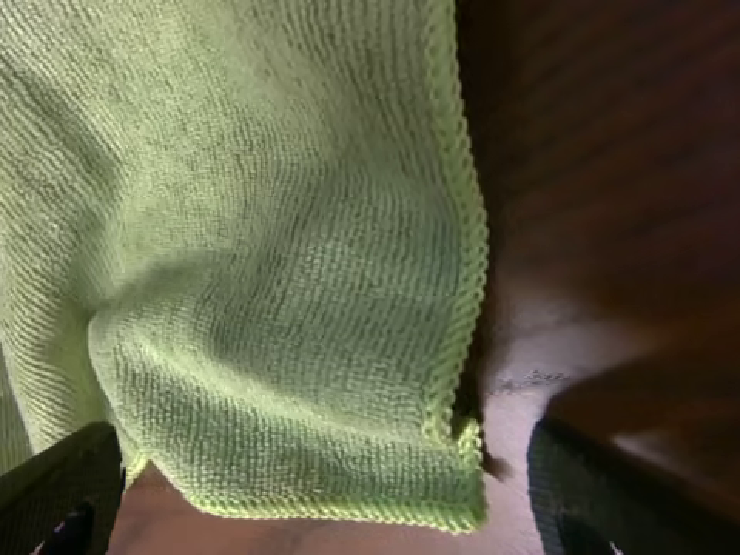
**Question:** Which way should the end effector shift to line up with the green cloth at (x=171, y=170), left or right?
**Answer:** Left

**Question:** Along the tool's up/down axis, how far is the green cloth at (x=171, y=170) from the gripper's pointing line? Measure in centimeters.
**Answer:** Up: 4.2 centimeters

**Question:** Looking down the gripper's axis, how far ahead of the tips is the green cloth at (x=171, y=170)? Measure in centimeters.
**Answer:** Roughly 5.8 centimeters

